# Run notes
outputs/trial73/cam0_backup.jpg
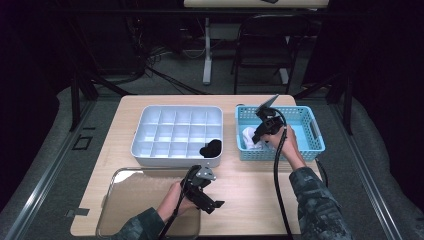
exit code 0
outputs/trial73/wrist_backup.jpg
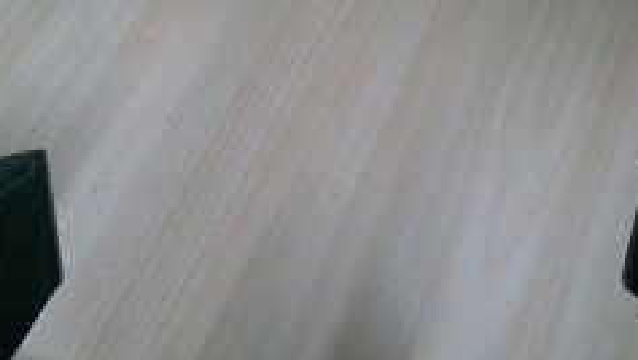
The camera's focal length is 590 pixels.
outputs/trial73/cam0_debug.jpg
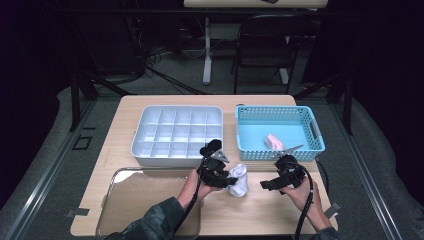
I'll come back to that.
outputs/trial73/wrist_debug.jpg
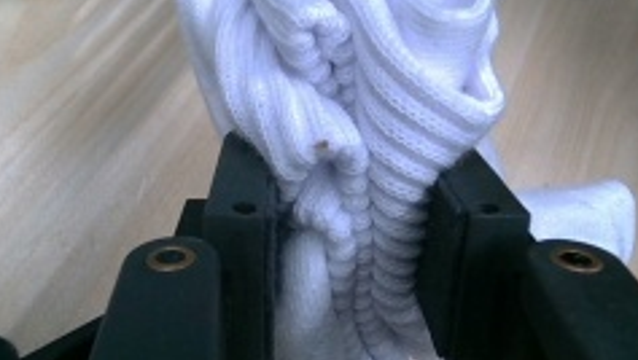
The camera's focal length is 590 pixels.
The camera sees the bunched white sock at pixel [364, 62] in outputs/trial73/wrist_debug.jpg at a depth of 8.7 cm.
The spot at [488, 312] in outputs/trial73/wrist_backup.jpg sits 15.7 cm from the camera.
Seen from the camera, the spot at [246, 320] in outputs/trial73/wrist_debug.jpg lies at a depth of 8.0 cm.
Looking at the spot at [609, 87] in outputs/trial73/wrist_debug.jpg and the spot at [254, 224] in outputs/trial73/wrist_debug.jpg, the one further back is the spot at [609, 87] in outputs/trial73/wrist_debug.jpg.
